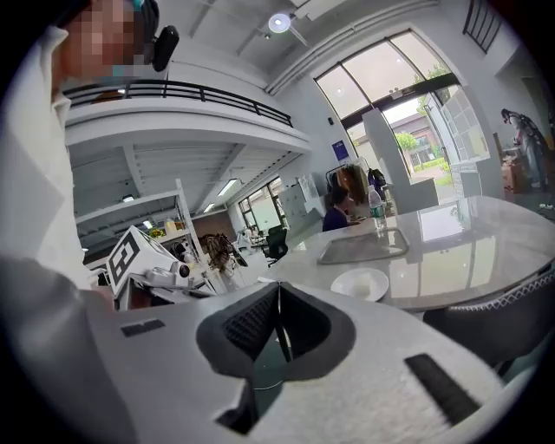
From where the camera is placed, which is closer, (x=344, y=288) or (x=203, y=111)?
(x=344, y=288)

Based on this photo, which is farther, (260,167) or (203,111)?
(260,167)

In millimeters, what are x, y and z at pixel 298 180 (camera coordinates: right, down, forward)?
(539, -1000, 3559)

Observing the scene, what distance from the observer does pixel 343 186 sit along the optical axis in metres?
2.70

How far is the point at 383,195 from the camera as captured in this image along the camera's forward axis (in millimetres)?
2406

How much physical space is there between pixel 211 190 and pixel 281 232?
8.948ft

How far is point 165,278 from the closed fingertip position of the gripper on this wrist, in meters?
0.13

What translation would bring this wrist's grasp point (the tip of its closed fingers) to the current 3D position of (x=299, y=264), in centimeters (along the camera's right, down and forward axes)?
(10.2, 17.7, 48.5)

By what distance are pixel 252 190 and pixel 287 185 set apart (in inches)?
64.27

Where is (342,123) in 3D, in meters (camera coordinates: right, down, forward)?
(1.694, -2.517, 2.896)

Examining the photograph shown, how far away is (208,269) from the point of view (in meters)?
1.20

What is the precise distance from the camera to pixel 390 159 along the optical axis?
1362 mm

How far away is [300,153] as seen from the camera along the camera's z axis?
3.69 metres

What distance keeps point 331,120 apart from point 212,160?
10.388 ft

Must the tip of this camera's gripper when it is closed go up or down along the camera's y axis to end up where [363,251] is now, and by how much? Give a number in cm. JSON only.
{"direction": "down", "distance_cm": 9.0}

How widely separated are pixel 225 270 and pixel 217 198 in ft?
11.13

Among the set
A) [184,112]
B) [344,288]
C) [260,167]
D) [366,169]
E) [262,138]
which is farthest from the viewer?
[260,167]

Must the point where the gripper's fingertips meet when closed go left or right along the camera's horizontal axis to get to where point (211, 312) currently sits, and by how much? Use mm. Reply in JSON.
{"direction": "left", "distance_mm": 31}

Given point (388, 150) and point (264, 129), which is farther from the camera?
point (264, 129)

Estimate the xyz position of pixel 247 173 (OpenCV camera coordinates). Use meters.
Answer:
(-1.083, -1.478, 4.243)

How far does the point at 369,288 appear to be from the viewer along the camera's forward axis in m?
0.27

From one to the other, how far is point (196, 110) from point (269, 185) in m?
3.75

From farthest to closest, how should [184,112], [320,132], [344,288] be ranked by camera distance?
[320,132]
[184,112]
[344,288]

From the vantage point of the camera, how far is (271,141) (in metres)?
2.45

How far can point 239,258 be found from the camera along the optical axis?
2415 mm

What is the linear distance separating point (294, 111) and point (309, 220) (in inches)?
134.16

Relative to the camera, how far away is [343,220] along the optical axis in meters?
1.25
